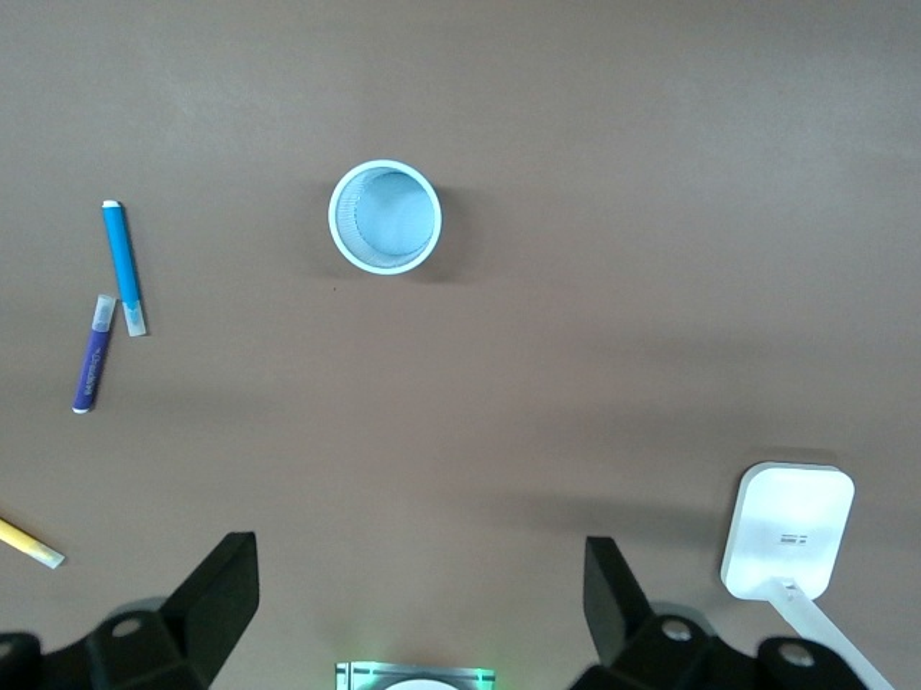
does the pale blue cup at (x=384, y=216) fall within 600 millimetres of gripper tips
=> Yes.
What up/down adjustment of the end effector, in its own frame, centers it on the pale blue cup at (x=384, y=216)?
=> Up by 141 millimetres.
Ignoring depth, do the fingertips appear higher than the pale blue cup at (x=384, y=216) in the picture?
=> No.
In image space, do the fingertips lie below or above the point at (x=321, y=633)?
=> Above.
